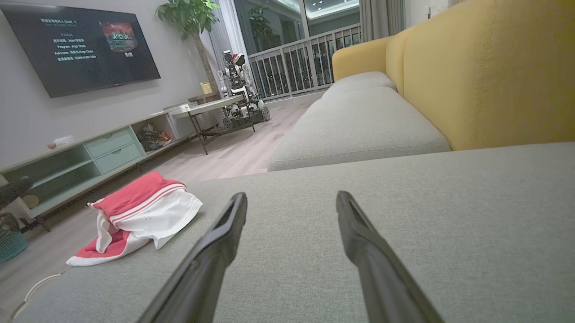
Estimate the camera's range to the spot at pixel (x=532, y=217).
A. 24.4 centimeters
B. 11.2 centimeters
A
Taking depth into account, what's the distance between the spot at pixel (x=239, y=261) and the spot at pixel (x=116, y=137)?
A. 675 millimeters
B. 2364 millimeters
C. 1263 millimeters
B
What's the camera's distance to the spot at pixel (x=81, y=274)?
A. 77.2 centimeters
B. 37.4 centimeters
B
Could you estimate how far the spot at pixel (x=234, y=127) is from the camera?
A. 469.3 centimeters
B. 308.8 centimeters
B
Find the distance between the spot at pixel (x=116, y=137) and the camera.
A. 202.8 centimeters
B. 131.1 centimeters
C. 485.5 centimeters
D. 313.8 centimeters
A
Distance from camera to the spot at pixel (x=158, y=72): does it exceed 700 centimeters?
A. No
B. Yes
A
